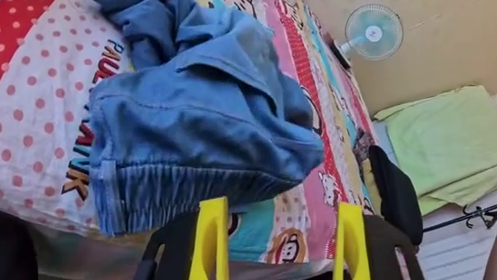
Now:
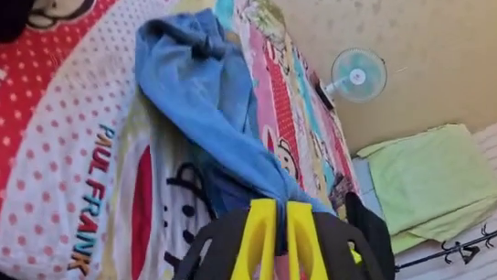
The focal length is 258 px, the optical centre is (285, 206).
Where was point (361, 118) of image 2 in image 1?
[378, 77]
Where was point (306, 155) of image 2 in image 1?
[327, 105]
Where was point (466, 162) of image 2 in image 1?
[486, 124]
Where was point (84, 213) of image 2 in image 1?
[85, 124]
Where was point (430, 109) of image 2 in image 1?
[448, 70]
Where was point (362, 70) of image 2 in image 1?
[378, 26]
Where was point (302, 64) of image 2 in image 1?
[315, 23]
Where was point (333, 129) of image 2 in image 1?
[351, 88]
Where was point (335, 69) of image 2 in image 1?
[350, 27]
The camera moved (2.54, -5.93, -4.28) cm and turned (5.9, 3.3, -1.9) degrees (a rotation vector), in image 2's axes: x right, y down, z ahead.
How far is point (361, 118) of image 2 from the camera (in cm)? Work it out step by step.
Same point in image 1: (378, 77)
Lens distortion: too large to triangulate
Estimated depth ~ 203.3 cm
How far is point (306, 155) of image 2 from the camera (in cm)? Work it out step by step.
Same point in image 1: (327, 105)
Lens distortion: too large to triangulate
Estimated depth ~ 84.9 cm
